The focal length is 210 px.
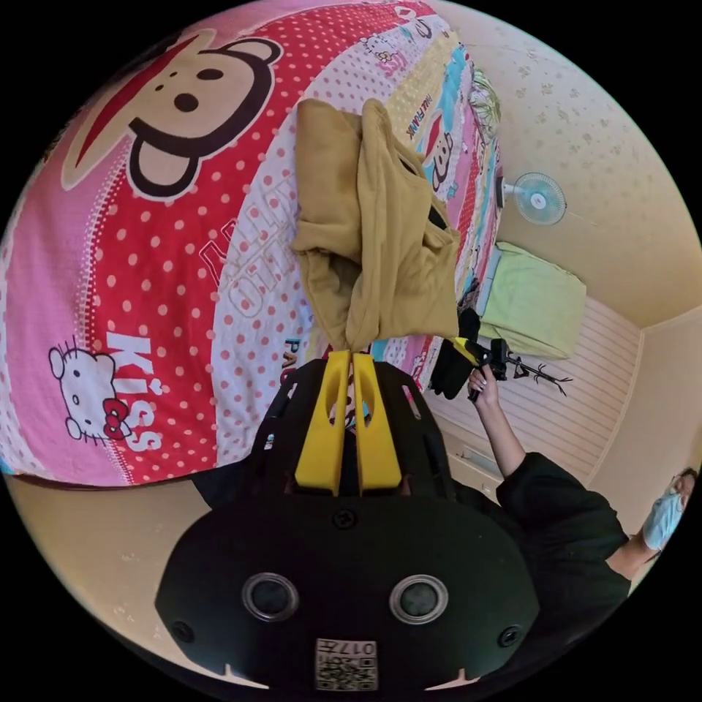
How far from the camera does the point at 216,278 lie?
0.136 meters

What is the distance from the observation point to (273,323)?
0.637ft

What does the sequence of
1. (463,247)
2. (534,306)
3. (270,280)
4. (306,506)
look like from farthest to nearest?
(534,306) > (463,247) > (270,280) > (306,506)

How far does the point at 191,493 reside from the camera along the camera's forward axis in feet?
2.032

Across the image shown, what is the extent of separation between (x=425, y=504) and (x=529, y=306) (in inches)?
93.50

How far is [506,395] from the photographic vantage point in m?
1.993

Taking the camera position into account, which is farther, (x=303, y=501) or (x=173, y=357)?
(x=173, y=357)

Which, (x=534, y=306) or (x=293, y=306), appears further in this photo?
(x=534, y=306)

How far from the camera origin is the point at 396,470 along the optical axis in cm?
6.5

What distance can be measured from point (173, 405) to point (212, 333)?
71 millimetres

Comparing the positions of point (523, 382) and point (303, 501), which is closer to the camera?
point (303, 501)

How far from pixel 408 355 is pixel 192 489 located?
1054mm

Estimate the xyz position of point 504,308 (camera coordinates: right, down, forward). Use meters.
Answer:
(1.497, -0.500, 1.689)

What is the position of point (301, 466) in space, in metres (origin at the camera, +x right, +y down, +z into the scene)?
(-0.018, 0.037, 0.065)

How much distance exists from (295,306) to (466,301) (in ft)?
2.908

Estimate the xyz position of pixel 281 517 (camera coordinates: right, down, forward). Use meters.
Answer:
(-0.020, 0.044, 0.045)

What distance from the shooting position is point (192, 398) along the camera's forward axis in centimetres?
14.6

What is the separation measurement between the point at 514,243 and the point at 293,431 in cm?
252.2

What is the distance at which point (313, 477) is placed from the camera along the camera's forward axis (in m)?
0.062

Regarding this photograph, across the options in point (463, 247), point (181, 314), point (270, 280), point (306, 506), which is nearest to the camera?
point (306, 506)

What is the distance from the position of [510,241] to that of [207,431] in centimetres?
257.1

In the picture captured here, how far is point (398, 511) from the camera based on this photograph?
4.8cm

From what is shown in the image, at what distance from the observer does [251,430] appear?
0.220 m
